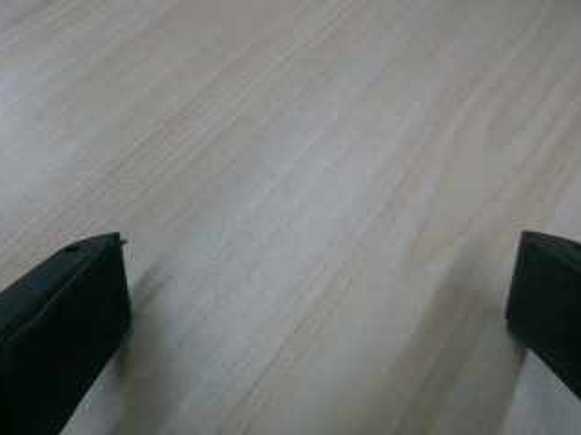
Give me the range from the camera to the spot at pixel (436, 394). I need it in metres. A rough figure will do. Roughly 0.09 metres
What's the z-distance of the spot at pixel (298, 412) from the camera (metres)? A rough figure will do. Roughly 0.09 metres
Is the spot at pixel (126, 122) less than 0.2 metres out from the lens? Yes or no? Yes
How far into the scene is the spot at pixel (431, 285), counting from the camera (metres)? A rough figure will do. Roughly 0.10 metres
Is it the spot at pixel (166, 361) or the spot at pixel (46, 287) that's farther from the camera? The spot at pixel (166, 361)
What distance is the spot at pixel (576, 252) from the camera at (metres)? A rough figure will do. Roughly 0.07 metres
